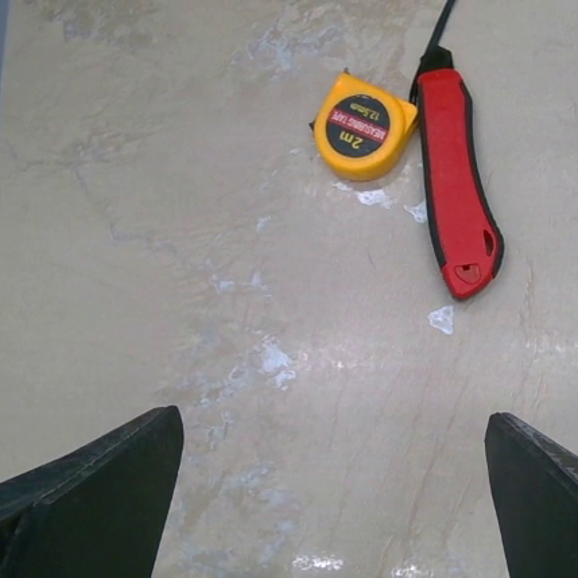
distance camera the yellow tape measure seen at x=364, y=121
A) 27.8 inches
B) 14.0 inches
B
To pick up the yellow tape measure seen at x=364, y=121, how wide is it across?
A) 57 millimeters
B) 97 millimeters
A
